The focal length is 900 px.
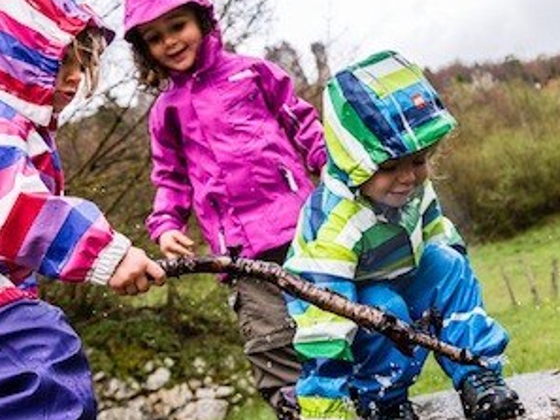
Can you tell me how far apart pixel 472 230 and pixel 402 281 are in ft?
127

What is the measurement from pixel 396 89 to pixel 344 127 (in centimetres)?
19

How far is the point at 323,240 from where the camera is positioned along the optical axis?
8.83 feet

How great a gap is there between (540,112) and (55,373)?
4195 cm

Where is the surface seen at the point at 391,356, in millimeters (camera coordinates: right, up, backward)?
(364, -481, -2942)

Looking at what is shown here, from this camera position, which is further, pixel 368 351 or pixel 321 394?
pixel 368 351

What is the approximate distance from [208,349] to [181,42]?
21.5 feet

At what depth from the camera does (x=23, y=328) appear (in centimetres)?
236

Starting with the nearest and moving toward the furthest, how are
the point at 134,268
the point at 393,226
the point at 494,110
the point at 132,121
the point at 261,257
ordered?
the point at 134,268, the point at 393,226, the point at 261,257, the point at 132,121, the point at 494,110

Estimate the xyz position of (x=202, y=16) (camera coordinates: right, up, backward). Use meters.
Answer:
(-0.32, 0.82, -3.79)

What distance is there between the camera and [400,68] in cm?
260

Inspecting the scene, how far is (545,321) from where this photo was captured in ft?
48.7

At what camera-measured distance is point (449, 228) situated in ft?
10.0

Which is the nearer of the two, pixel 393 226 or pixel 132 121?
pixel 393 226

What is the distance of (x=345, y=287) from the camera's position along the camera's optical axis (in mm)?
2674

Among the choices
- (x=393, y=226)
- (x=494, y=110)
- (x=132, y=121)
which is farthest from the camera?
(x=494, y=110)

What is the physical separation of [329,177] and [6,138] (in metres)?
0.97

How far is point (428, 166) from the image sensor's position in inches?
106

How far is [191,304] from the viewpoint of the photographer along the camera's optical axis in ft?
33.4

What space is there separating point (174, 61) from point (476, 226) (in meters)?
38.2

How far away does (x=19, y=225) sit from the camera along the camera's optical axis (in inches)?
88.3

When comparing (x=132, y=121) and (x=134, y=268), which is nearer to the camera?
(x=134, y=268)

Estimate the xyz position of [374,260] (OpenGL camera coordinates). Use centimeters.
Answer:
(29, -16, -277)
